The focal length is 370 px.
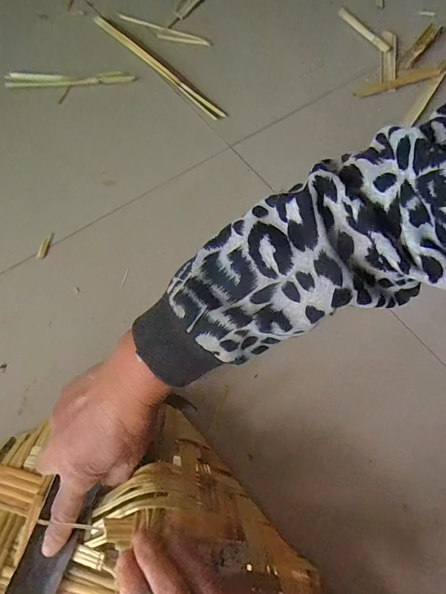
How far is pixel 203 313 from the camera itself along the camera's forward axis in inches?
9.26

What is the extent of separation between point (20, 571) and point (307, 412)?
0.288 metres

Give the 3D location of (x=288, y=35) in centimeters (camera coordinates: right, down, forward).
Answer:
(13.8, -55.3, 78.3)

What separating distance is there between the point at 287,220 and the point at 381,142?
7.6cm

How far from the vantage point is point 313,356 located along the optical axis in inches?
16.06

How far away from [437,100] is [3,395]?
91.7cm

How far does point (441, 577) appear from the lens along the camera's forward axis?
1.110ft

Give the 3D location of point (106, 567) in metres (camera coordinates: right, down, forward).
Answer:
(-0.092, 0.214, 0.290)

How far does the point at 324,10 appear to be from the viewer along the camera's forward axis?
660mm

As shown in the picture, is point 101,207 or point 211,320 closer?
point 211,320

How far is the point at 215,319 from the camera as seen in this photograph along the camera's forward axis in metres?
0.234

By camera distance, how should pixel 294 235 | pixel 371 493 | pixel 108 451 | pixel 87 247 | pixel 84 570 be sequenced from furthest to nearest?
pixel 87 247
pixel 371 493
pixel 84 570
pixel 108 451
pixel 294 235

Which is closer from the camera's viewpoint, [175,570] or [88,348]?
[175,570]

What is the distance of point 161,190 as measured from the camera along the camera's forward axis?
1.635 ft

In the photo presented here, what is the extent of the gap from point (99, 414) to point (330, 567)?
0.251 metres

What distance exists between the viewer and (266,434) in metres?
0.380

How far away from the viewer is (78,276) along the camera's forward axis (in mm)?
444

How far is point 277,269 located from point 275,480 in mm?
235

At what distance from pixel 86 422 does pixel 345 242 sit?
222 millimetres

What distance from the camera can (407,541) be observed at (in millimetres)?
346

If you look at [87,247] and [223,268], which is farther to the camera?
[87,247]

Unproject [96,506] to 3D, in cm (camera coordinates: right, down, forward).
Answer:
(-10.6, 17.7, 31.0)

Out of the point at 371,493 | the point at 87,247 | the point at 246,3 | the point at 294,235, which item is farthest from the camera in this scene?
the point at 246,3
